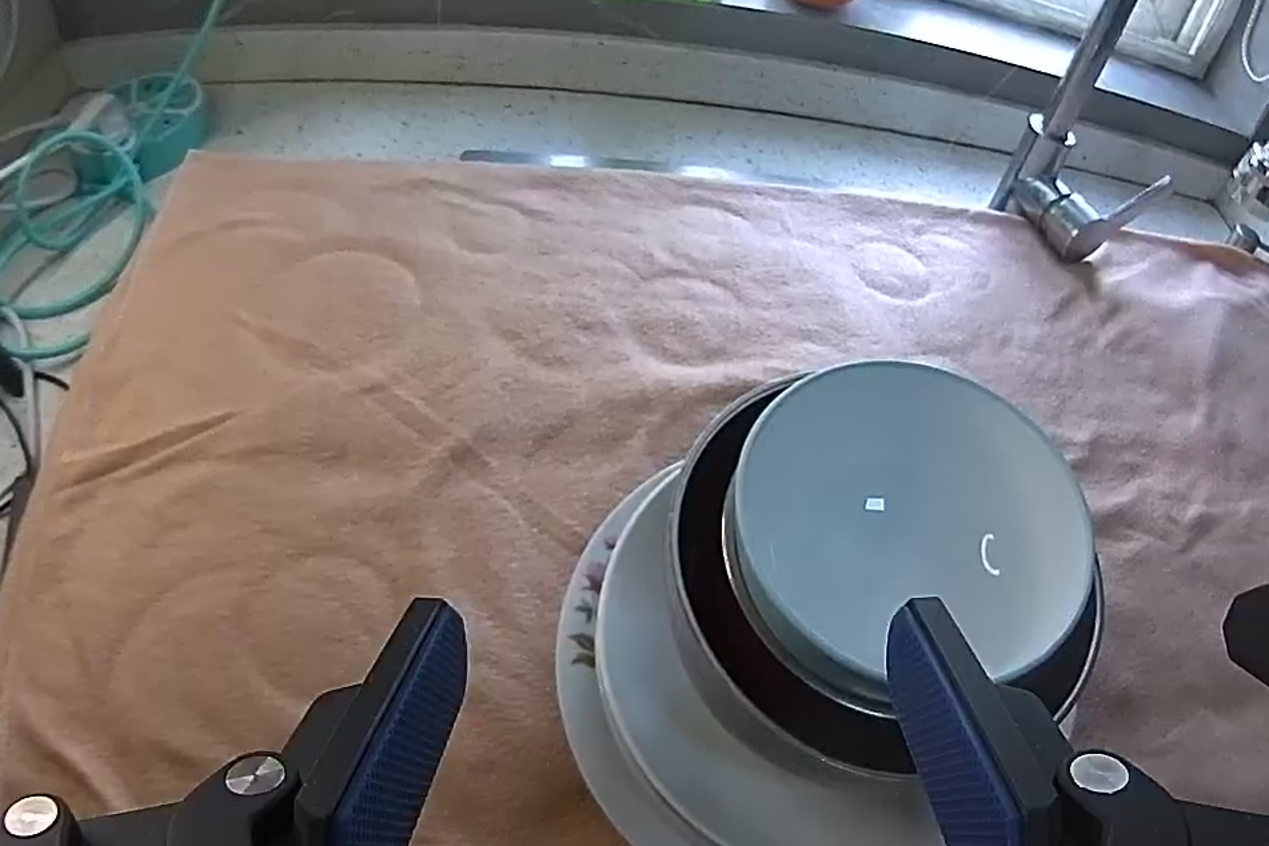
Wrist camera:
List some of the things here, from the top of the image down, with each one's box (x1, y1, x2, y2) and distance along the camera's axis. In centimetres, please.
light blue bowl: [726, 360, 1096, 710], 24.0 cm
dark bowl: [671, 379, 1102, 775], 20.1 cm

